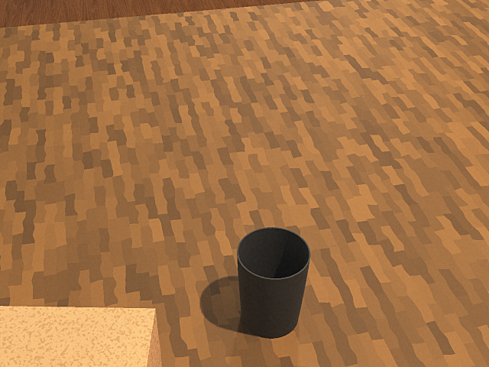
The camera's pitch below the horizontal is 39°.
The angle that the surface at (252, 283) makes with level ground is 88°.
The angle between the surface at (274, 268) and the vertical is 4°.
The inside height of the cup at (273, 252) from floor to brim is 3 inches.
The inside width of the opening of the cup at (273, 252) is 2 inches.
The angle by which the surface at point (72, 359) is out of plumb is 90°.
